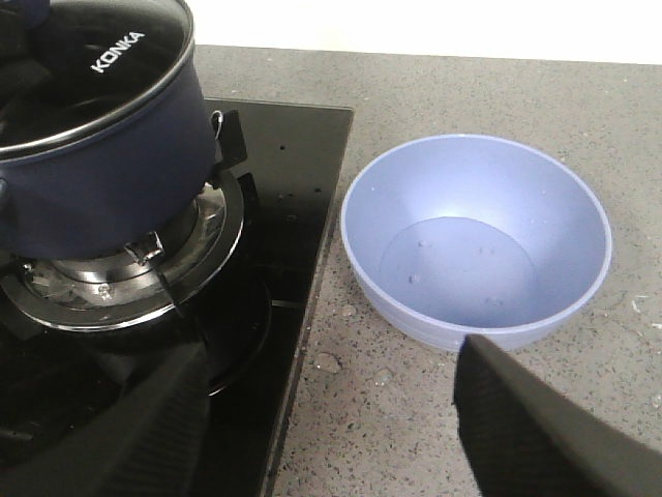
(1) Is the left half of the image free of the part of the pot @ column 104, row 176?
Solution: no
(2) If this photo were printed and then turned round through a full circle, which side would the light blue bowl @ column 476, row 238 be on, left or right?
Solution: right
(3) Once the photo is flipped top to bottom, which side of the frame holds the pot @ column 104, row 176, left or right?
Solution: left
